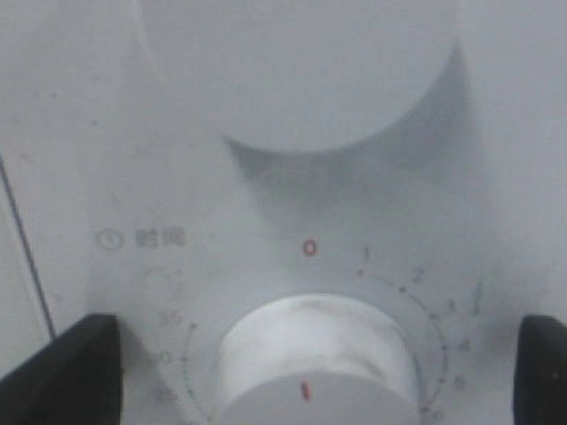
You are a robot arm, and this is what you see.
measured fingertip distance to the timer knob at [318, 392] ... 1.1 centimetres.
